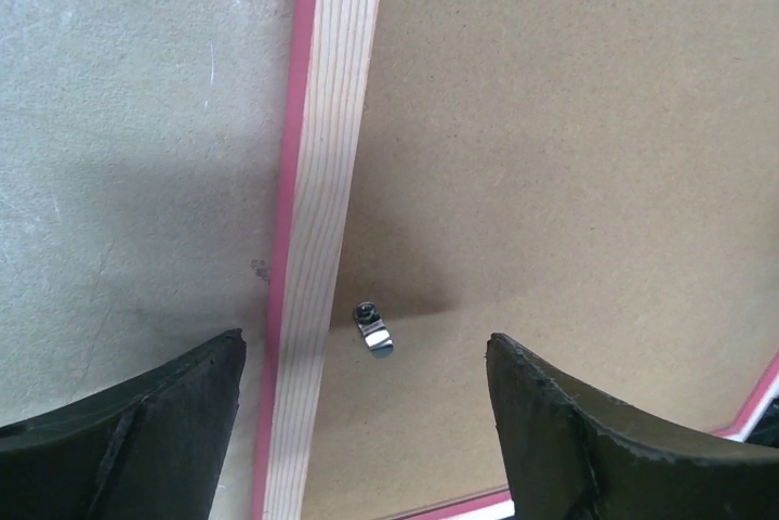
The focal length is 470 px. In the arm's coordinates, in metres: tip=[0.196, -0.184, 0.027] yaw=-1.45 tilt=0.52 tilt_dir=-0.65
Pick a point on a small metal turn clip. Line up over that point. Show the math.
Small metal turn clip: pixel (373, 330)
Spot straight below the gripper: (349, 313)
Error right in the picture ≈ 0.008 m
Error up in the picture ≈ -0.007 m
Picture right, in the arm's axes = (cos(yaw), sin(yaw)) = (cos(-1.45), sin(-1.45)) = (0.121, -0.993)
Picture up, in the arm's axes = (-sin(yaw), cos(yaw)) = (0.993, 0.121)
Move = error right * picture right + error up * picture up = 0.008 * (0.121, -0.993) + (-0.007) * (0.993, 0.121) = (-0.006, -0.009) m
Target = tip + move = (0.196, -0.184) + (-0.006, -0.009) = (0.190, -0.193) m
Distance to move = sqrt((-0.006)^2 + (-0.009)^2) = 0.011 m
Lined up to begin with (within 0.02 m)? 0.011 < 0.02, so yes
